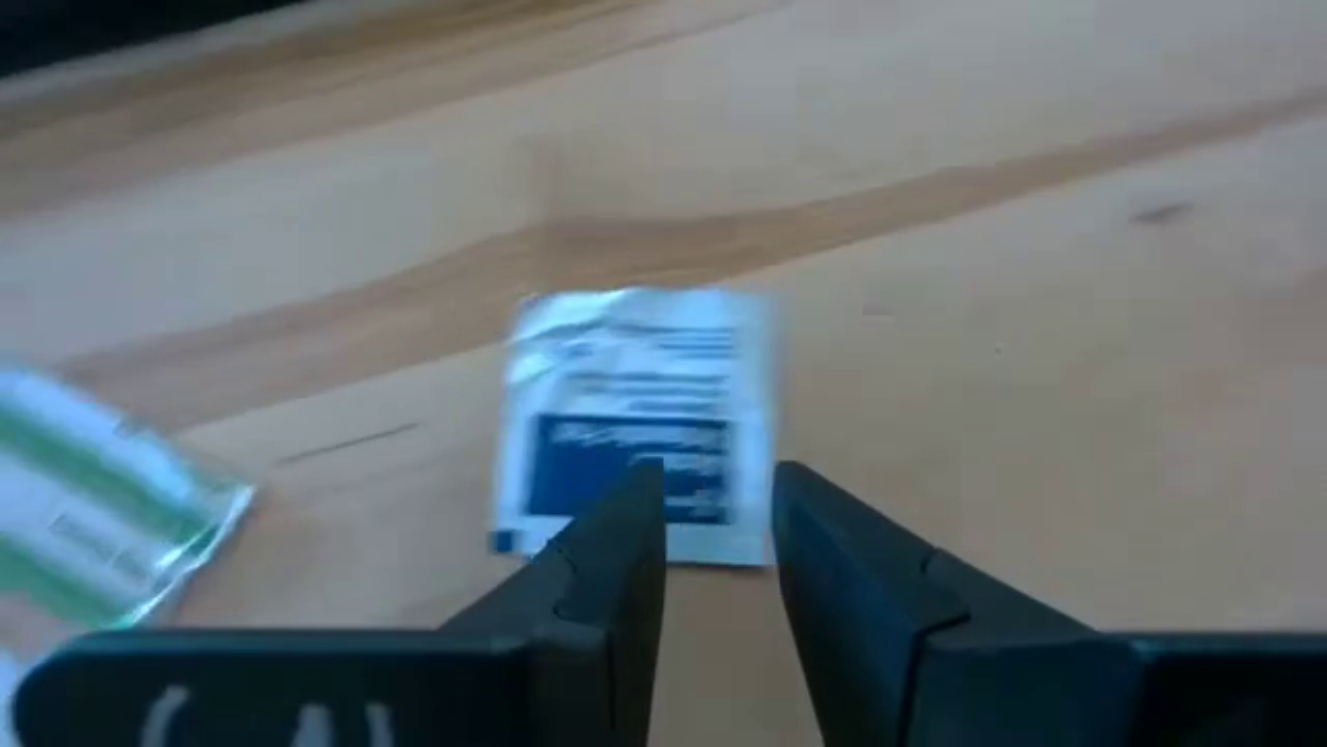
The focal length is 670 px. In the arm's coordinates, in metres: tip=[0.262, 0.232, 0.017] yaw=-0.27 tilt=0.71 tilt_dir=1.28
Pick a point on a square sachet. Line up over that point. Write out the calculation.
Square sachet: at (631, 422)
Spot straight below the gripper: (723, 509)
Gap right in the picture ≈ -0.016 m
Gap up in the picture ≈ 0.016 m
Picture right, in the arm's axes = (cos(yaw), sin(yaw)) = (cos(-0.27), sin(-0.27)) = (0.964, -0.267)
Picture up, in the arm's axes = (-sin(yaw), cos(yaw)) = (0.267, 0.964)
Move = gap right × picture right + gap up × picture up = -0.016 × (0.964, -0.267) + 0.016 × (0.267, 0.964) = (-0.011, 0.020) m
Goal = tip + move = (0.262, 0.232) + (-0.011, 0.020) = (0.251, 0.252) m
Distance to move = √((-0.011)² + 0.020²) = 0.023 m
Already lined up (within 0.02 m)? 0.023 ≥ 0.02, so no
